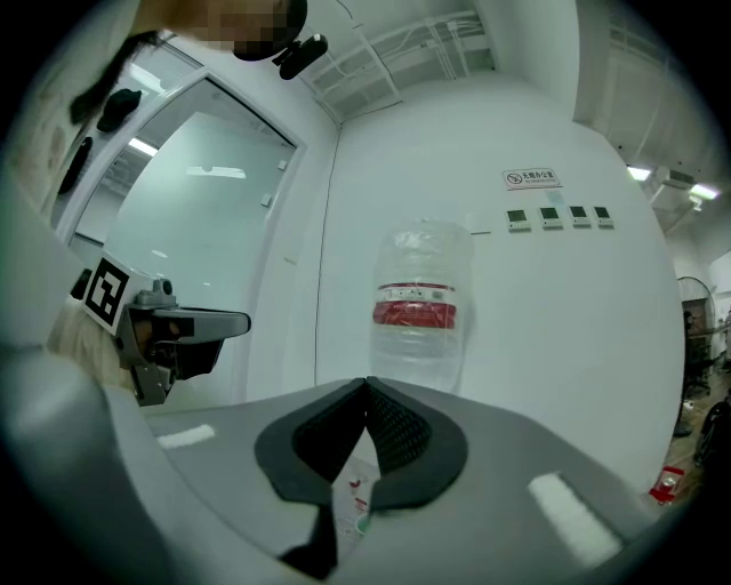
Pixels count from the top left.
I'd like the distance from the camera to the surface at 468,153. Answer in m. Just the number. 0.675
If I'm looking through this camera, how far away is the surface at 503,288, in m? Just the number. 0.501
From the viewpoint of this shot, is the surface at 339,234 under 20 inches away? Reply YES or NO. NO
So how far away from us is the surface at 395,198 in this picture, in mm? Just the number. 823
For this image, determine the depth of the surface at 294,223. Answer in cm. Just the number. 106.2
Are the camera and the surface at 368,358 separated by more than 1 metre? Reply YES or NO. NO
